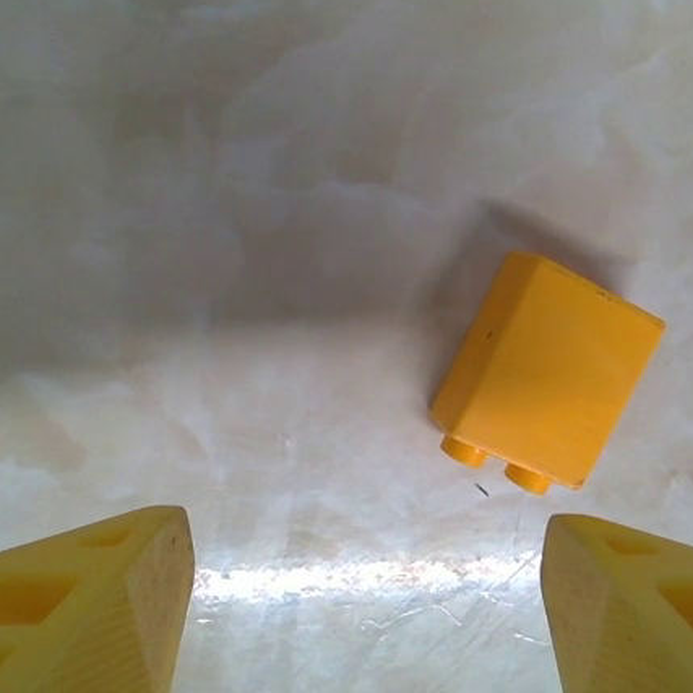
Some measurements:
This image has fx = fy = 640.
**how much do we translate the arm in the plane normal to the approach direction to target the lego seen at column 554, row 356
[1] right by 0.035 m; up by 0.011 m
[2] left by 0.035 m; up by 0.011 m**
[1] right by 0.035 m; up by 0.011 m

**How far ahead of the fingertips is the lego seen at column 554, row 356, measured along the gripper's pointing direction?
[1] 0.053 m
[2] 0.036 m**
[2] 0.036 m

